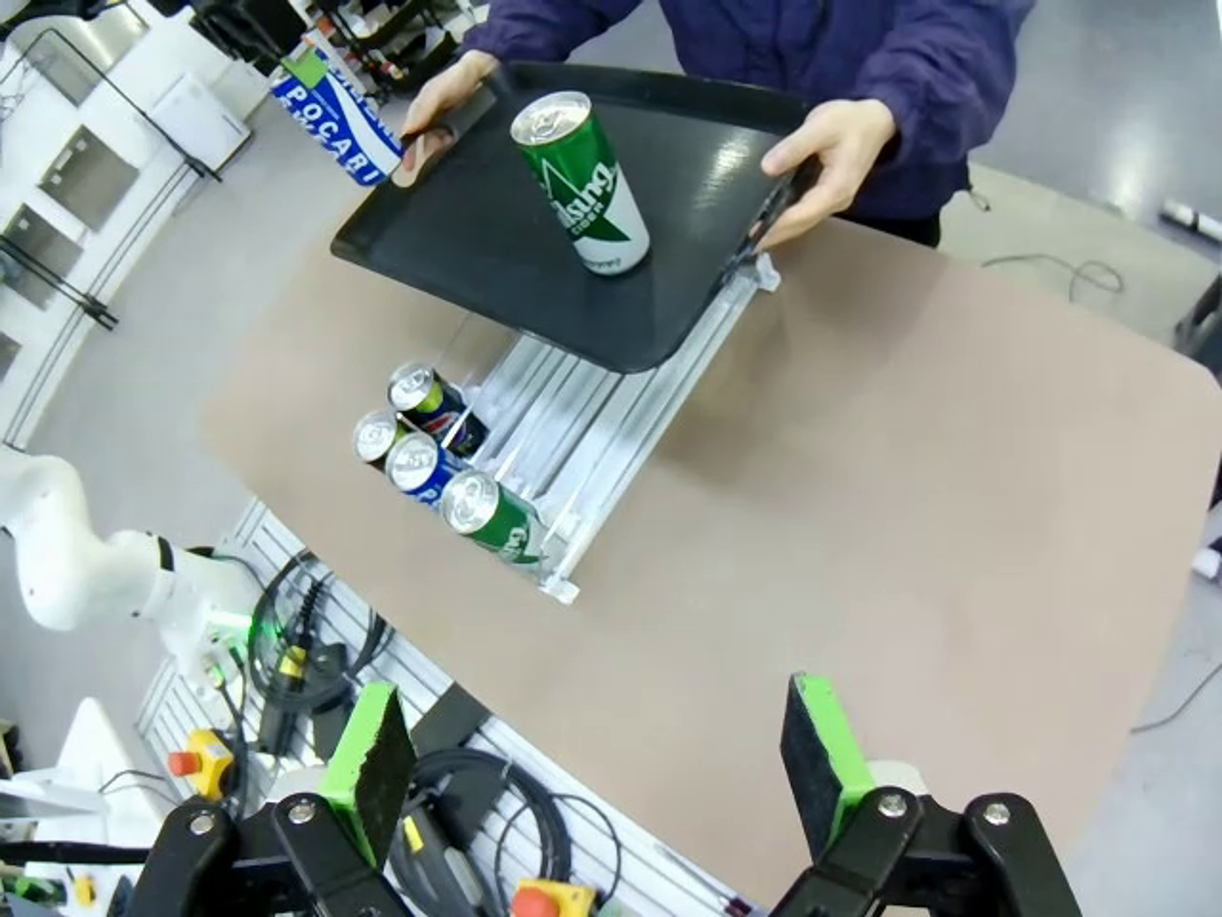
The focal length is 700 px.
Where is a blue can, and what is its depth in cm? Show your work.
Pixel: (422, 467)
Opposite edges: (403, 492), (438, 446)
Span in the image = √((438 - 403)² + (492 - 446)²) = 58 px
True span ≈ 4.7 cm
Distance from the camera = focal length × true span / span in the image = 700 × 4.7 / 58 = 56.7 cm
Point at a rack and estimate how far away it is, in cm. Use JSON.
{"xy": [575, 428], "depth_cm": 67.3}
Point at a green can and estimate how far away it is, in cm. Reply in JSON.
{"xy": [558, 134], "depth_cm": 39.7}
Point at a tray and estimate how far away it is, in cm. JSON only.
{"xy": [472, 237], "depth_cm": 59.5}
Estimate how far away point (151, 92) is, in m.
2.896
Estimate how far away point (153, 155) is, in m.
3.106
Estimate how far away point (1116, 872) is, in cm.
96.3
